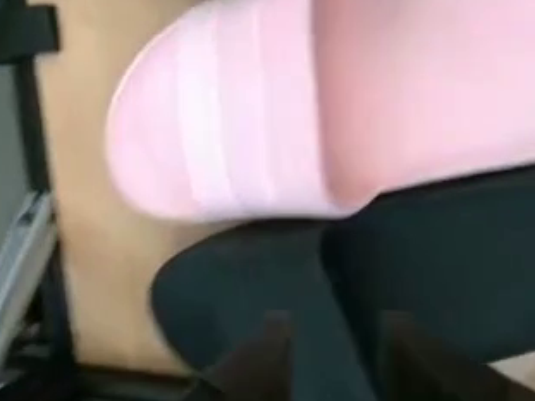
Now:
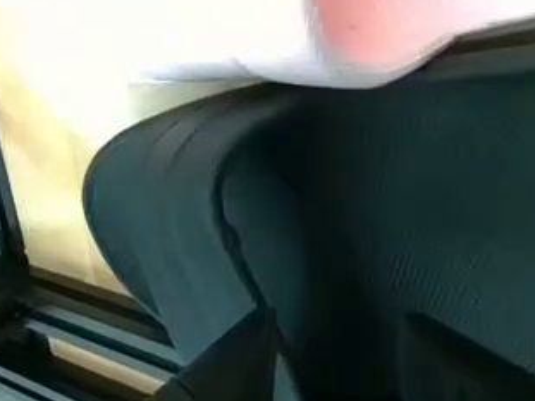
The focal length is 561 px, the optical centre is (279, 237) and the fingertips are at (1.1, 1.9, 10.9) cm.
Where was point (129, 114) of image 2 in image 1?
[174, 245]
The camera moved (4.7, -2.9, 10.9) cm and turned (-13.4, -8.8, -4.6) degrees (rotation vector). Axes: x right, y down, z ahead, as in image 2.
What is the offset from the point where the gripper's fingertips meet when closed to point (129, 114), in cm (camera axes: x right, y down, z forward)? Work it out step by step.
In image 1: (174, 245)
Lens distortion: small
With the camera's turn undone = (174, 245) rotated by (13.4, 8.8, 4.6) degrees = (265, 107)
Parallax in x = 265 - 129 = 136 px
Pixels from centre = 265 - 279 = -14 px
Depth = (focal length * move right - pixels from centre * move ahead) / parallax = (561 * 4.7 - (-14) * 10.9) / 136 = (2636.7 - (-152.6)) / 136 = 2789.3 / 136 = 20.5 cm
Right of the camera = (x - centre x) * depth / focal length = (129 - 279) * 20.5 / 561 = -5.5 cm
Down from the camera = (y - centre y) * depth / focal length = (114 - 237) * 20.5 / 561 = -4.5 cm
From the fingertips = (right, down, depth) - fingertips = (-5.5, -4.5, 20.5) - (1.1, 1.9, 10.9) = (-6.6, -6.4, 9.6) cm
Between the fingers? no
